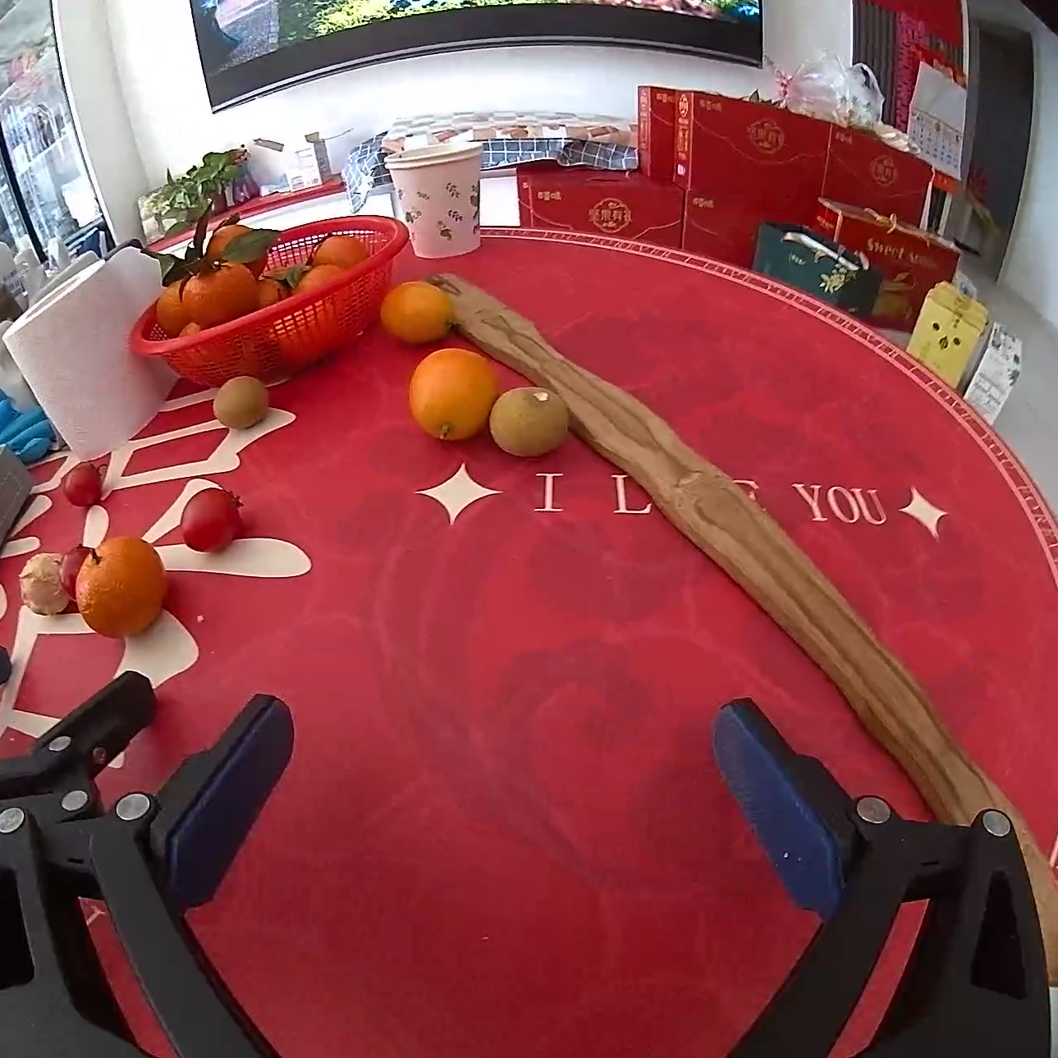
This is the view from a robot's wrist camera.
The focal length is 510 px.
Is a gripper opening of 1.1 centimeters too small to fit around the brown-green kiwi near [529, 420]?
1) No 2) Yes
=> 2
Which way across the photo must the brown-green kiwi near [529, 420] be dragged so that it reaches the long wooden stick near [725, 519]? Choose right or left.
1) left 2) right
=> 2
